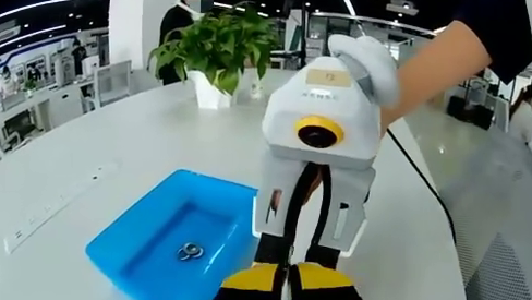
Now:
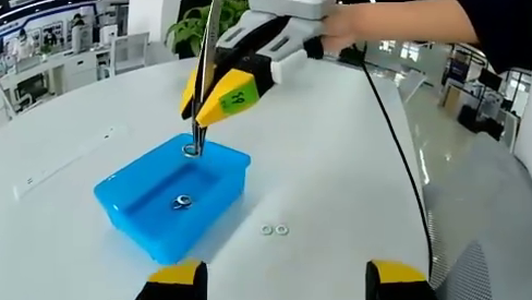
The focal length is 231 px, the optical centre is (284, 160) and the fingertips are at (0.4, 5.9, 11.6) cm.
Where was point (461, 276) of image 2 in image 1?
[490, 275]
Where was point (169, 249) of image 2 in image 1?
out of view
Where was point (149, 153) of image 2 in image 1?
[145, 197]
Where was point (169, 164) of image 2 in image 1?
[168, 207]
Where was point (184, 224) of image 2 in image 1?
[195, 277]
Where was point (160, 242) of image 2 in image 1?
out of view
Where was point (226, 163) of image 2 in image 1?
[231, 200]
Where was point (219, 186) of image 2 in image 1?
[228, 228]
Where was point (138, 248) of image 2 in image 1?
out of view
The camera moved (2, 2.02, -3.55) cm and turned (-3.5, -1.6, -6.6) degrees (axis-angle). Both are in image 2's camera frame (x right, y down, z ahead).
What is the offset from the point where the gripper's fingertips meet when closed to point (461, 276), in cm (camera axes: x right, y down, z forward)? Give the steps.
In image 1: (490, 275)
Lens distortion: too large to triangulate
Depth by eye ≈ 19.2 cm
Right of the camera ≈ 21.5 cm
Down from the camera ≈ 14.1 cm
Offset = (right, down, depth) − fingertips = (21.5, 14.1, 19.2) − (0.4, 5.9, 11.6) = (21.1, 8.2, 7.6) cm
Between the fingers? no
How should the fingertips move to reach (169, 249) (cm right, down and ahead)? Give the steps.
In image 1: out of view, so can't triangulate
Depth by eye ≈ 17.9 cm
Right of the camera ≈ -10.4 cm
Down from the camera ≈ 8.0 cm
Offset = (right, down, depth) − fingertips = (-10.4, 8.0, 17.9) − (0.4, 5.9, 11.6) = (-10.8, 2.1, 6.3) cm
Between the fingers? no
